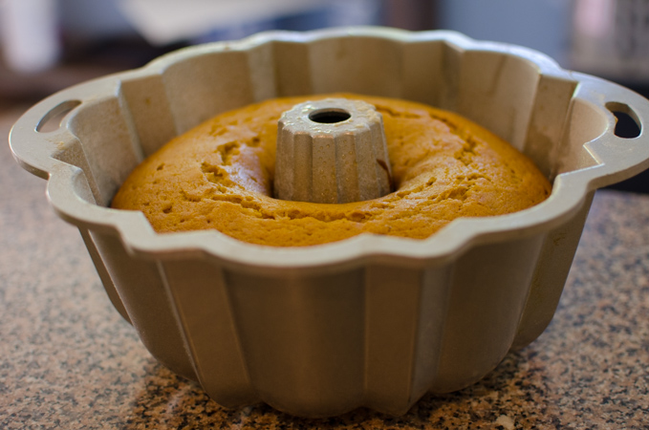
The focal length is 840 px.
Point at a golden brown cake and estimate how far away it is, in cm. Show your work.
Location: (246, 175)
Edges: (119, 190), (540, 175)
Span in the image = sqrt((540 - 119)**2 + (190 - 175)**2) = 421 px
True span ~ 21.0 cm
Distance from the camera = focal length * true span / span in the image = 840 * 21.0 / 421 = 41.9 cm
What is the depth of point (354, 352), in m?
0.349
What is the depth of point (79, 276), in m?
0.494
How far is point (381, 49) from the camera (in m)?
0.538
